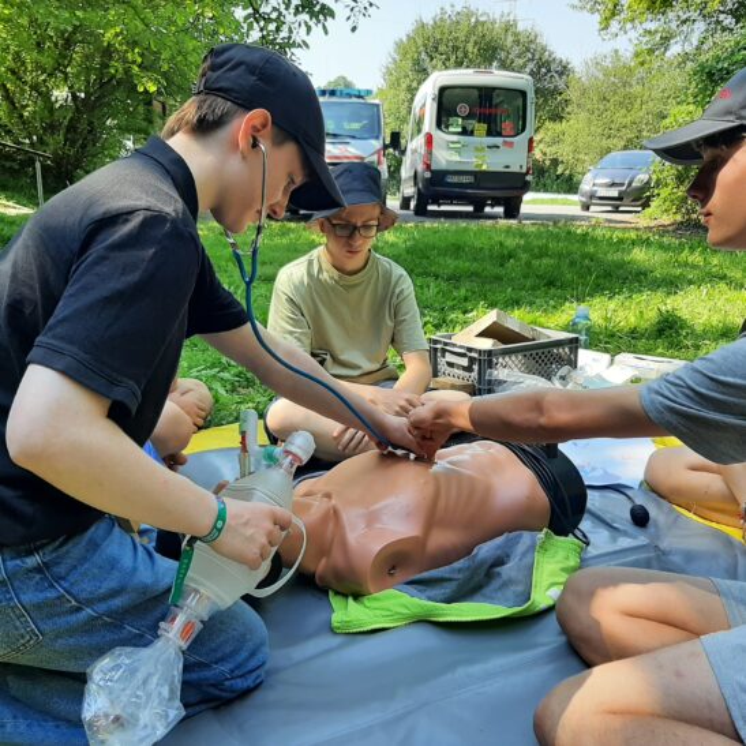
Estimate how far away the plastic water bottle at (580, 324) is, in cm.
490.2
